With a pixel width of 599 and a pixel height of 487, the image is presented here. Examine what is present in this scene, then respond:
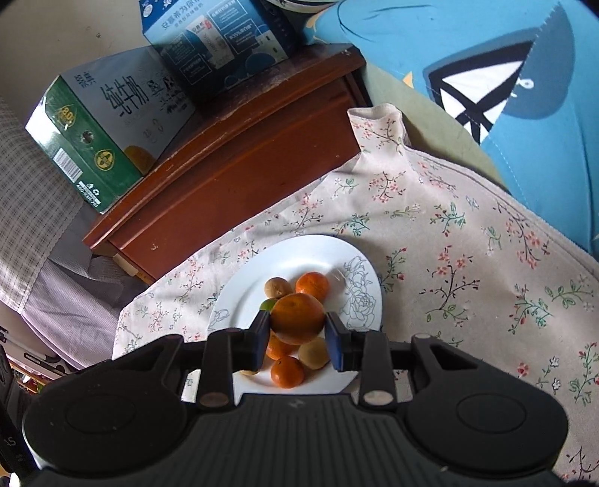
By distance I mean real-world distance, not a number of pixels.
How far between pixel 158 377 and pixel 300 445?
0.133ft

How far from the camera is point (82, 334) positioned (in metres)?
0.539

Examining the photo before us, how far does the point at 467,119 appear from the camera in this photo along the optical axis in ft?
0.476

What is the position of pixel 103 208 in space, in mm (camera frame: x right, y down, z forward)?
(-287, -65, 339)

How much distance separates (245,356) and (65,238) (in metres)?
0.667

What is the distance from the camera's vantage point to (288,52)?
15.98 inches

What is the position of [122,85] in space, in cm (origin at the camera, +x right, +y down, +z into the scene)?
(-26.5, -25.5, 30.9)

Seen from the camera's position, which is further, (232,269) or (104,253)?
(104,253)

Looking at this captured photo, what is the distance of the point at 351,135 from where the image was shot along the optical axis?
13.84 inches

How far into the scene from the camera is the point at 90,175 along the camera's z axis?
298 mm

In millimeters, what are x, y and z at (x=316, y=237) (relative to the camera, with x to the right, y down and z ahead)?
(23, -17, 319)

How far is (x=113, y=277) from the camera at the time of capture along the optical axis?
0.565m

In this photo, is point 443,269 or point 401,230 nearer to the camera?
point 443,269

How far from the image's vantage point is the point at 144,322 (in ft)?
1.396

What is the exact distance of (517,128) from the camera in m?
0.105

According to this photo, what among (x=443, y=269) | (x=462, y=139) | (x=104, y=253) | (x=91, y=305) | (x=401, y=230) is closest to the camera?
(x=462, y=139)

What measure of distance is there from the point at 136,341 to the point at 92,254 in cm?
29.7

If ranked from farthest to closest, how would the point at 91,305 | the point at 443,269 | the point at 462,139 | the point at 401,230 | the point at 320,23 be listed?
the point at 91,305
the point at 320,23
the point at 401,230
the point at 443,269
the point at 462,139

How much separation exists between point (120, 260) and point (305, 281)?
0.509 m

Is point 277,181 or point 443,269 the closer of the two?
point 443,269

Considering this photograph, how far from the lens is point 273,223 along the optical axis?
400 mm

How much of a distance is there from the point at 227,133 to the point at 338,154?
0.508 ft

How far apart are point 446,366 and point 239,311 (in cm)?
27.7
